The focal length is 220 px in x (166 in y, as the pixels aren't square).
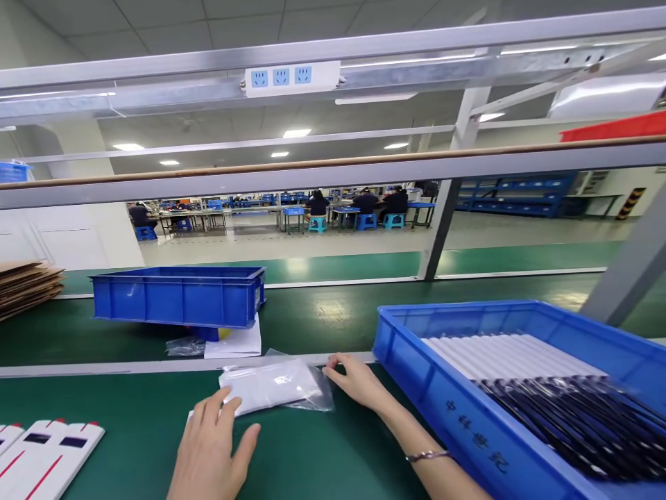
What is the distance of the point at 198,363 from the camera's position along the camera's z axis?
0.453m

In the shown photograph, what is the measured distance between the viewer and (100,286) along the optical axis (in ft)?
1.368

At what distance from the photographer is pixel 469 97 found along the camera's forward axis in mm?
862

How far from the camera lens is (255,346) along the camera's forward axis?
1.790ft

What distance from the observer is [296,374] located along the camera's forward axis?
47.7 cm

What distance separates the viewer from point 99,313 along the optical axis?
42.3 cm

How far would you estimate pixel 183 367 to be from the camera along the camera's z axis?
43.5cm

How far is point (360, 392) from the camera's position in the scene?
1.366 feet

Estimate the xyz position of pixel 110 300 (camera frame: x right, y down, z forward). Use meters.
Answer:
(-0.581, 0.187, 0.425)

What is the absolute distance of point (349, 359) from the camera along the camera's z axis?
0.486m
